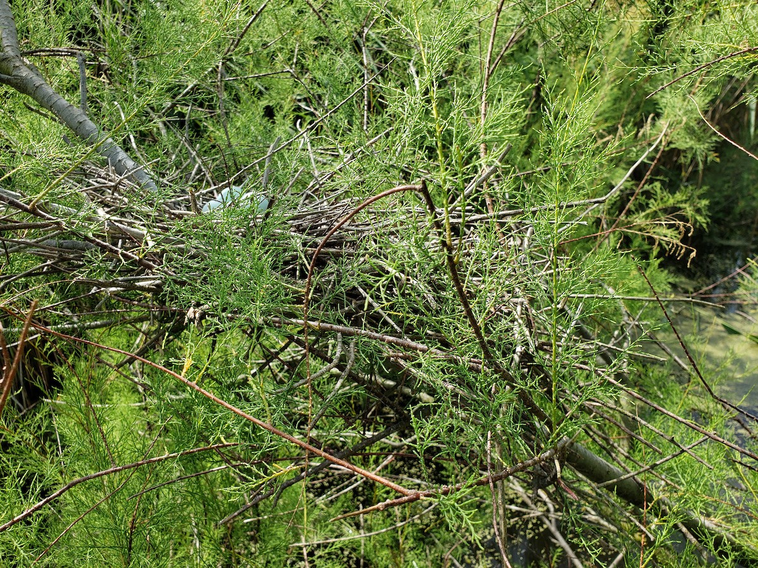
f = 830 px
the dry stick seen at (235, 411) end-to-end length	15.0 inches.
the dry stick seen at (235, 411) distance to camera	30.6 inches.
